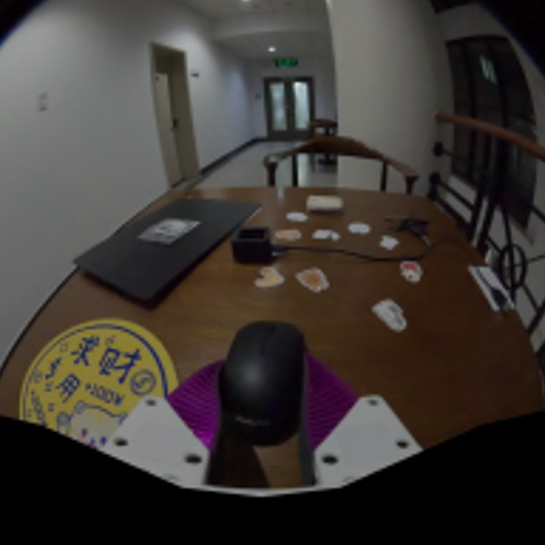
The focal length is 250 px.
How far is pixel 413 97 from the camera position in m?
0.908

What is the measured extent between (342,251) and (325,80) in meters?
6.655

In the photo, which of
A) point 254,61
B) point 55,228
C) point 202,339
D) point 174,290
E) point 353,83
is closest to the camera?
point 202,339

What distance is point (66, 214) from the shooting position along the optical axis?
51.20 inches

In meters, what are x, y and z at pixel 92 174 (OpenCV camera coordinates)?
(-1.440, -0.793, 1.483)

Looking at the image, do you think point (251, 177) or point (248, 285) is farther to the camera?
point (251, 177)

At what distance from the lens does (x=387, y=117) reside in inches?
42.18

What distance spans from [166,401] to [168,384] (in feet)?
0.336

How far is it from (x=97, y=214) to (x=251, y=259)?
1986 mm

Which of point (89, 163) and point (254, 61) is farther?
point (254, 61)

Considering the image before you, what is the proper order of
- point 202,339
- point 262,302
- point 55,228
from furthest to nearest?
point 55,228 > point 262,302 > point 202,339

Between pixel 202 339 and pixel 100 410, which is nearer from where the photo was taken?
pixel 100 410

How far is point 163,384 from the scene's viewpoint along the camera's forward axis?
186mm

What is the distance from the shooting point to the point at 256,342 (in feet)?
0.495

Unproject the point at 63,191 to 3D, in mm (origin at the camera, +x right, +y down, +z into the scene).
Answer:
(-1492, -586, 1223)

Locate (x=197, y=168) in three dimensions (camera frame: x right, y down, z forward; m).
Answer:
(-1.089, -1.521, 3.303)

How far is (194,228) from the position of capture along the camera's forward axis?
41.0cm

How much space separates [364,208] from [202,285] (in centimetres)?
35.9

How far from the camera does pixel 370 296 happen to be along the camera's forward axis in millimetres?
270

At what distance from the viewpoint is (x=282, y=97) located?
17.085 ft

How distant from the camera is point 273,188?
58.9 centimetres

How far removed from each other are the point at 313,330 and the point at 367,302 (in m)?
0.076

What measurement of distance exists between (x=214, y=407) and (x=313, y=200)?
43.7 cm
